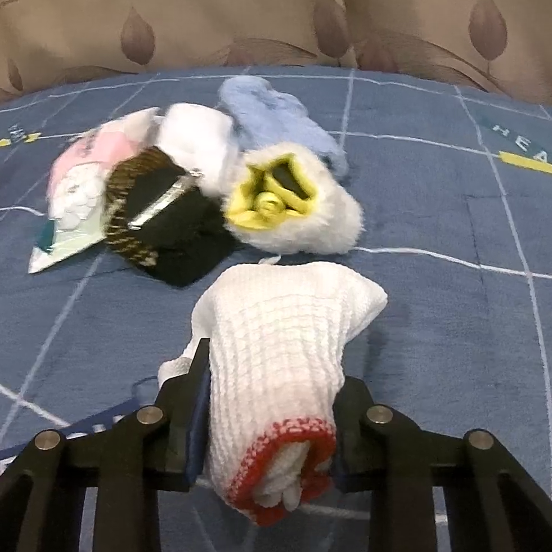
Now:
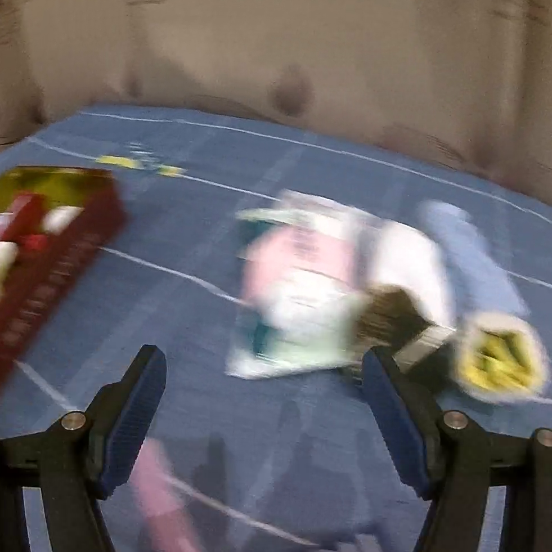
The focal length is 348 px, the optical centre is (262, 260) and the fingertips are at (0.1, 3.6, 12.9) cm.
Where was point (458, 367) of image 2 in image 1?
[229, 213]
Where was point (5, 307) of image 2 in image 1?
out of view
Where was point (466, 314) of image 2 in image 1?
[240, 160]
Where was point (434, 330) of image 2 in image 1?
[184, 178]
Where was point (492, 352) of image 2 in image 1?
[267, 188]
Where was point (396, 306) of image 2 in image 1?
[143, 166]
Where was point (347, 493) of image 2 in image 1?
[102, 365]
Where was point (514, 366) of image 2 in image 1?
[288, 194]
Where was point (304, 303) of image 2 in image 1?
[74, 190]
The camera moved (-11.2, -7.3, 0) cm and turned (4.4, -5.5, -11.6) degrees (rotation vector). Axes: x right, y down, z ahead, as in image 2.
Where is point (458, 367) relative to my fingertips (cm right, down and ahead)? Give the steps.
Same point in image 1: (229, 213)
Lens distortion: too large to triangulate
Depth ≈ 17.1 cm
Right of the camera ≈ 11.4 cm
Down from the camera ≈ 6.2 cm
From the fingertips = (right, down, depth) - fingertips = (11.4, 6.2, 17.1) - (0.1, 3.6, 12.9) = (11.3, 2.6, 4.2) cm
Between the fingers? no
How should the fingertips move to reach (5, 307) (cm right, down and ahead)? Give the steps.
Same point in image 1: out of view, so can't triangulate
Depth ≈ 18.3 cm
Right of the camera ≈ -17.1 cm
Down from the camera ≈ 3.1 cm
From the fingertips = (right, down, depth) - fingertips = (-17.1, 3.1, 18.3) - (0.1, 3.6, 12.9) = (-17.2, -0.5, 5.4) cm
Between the fingers? no
